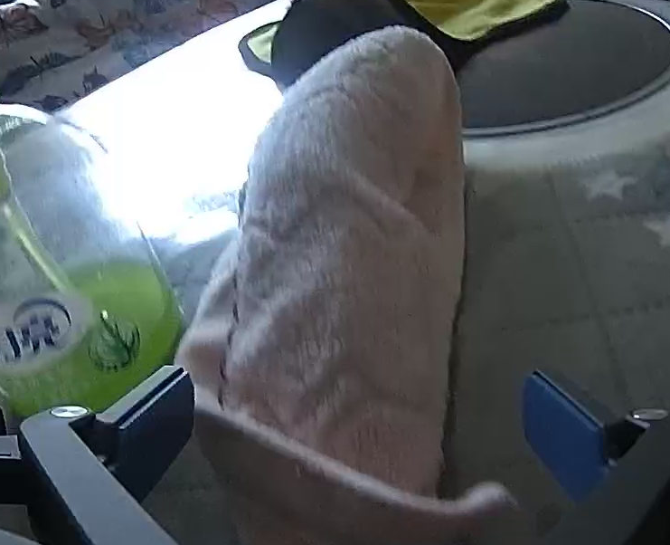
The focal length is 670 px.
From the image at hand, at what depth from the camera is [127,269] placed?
235mm

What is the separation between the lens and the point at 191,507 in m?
0.20

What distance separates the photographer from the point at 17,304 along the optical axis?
206 mm

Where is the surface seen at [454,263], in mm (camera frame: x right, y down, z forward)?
(41, -3, 230)

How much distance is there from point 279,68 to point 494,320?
29.9 cm

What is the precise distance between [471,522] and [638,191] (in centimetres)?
18.4

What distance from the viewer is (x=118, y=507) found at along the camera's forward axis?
0.07 metres

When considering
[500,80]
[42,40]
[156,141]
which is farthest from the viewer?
[42,40]

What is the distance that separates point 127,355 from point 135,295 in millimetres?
22

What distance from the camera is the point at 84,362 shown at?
22.4cm

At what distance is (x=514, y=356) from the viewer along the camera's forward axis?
215mm

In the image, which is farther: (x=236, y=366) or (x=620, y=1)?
(x=620, y=1)

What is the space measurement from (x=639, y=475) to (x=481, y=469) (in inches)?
4.50

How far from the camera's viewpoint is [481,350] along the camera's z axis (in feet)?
0.72

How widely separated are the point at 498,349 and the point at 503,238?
6.3 cm

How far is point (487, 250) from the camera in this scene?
0.856 ft

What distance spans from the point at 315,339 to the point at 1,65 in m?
1.75

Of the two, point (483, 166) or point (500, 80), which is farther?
point (500, 80)

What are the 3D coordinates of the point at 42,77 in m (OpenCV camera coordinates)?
(-0.782, -0.503, 1.612)

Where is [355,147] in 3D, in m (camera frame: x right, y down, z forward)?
(0.007, -0.043, 0.226)

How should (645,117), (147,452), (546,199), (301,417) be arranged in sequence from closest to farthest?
(147,452) → (301,417) → (546,199) → (645,117)

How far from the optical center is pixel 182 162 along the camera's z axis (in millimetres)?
406

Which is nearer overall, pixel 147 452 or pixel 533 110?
pixel 147 452
